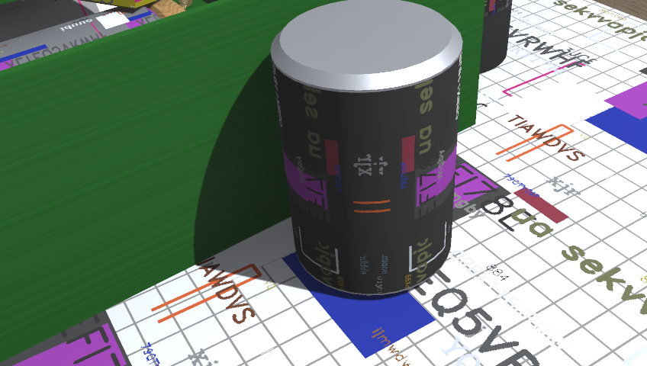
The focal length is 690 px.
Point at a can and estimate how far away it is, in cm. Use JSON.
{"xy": [369, 140], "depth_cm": 25.1}
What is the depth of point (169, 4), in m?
0.376
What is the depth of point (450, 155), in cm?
27.8
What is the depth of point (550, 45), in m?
0.481
